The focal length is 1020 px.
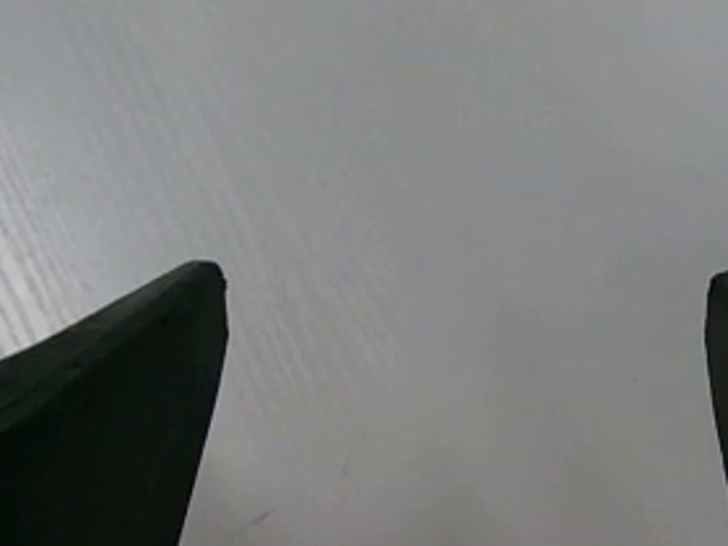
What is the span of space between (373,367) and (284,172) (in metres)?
0.073

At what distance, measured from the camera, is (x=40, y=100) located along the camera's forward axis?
0.345 m

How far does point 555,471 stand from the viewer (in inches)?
13.74

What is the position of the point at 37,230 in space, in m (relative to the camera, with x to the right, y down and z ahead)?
(-0.101, -0.014, 0.336)

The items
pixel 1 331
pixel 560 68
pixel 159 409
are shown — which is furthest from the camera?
pixel 560 68

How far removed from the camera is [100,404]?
4.39 inches

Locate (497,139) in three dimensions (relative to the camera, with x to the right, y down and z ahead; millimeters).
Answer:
(50, -50, 374)

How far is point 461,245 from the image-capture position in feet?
1.186

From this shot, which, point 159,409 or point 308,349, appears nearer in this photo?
point 159,409

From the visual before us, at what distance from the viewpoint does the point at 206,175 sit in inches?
13.78

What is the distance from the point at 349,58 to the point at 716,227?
0.507 feet

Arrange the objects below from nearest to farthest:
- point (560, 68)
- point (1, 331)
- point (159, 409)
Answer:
point (159, 409) → point (1, 331) → point (560, 68)

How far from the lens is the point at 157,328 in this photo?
12.8 cm

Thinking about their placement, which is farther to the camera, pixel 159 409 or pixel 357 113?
pixel 357 113

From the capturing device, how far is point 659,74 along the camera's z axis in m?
0.395

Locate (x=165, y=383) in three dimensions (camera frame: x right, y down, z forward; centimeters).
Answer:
(-2.4, 1.3, 13.0)

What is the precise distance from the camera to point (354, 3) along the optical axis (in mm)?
375

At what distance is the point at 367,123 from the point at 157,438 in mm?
249

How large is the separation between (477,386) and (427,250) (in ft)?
0.162

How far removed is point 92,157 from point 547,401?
172mm

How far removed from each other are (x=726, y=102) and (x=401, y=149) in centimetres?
14.0

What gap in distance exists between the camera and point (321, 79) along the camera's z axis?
1.201ft

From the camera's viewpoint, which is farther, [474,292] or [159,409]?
[474,292]
